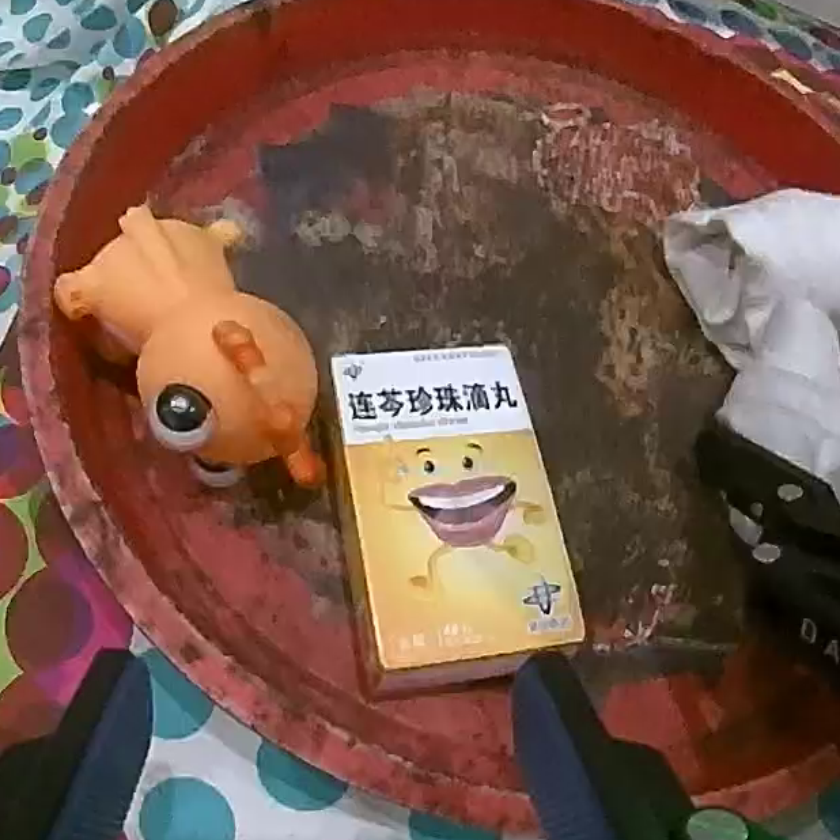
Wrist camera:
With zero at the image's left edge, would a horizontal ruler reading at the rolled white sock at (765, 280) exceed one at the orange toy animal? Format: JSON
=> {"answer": "yes"}
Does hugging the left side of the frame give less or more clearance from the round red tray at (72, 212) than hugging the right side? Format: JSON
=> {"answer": "less"}
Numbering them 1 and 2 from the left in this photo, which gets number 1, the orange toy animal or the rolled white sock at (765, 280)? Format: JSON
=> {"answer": "the orange toy animal"}
